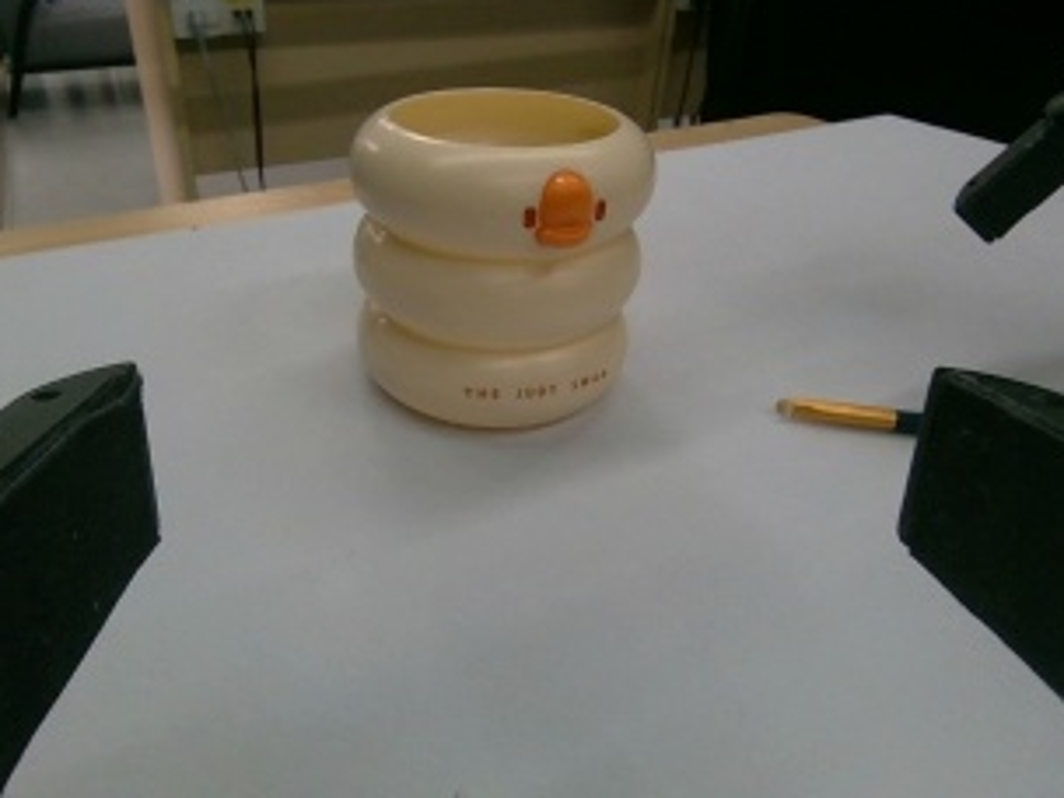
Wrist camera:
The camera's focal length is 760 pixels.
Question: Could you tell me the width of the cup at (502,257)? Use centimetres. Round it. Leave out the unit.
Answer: 10

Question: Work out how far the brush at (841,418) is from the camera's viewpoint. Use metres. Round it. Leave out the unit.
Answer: 0.27

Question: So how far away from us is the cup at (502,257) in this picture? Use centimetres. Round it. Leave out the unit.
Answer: 23

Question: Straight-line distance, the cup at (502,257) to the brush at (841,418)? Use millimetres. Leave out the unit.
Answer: 141

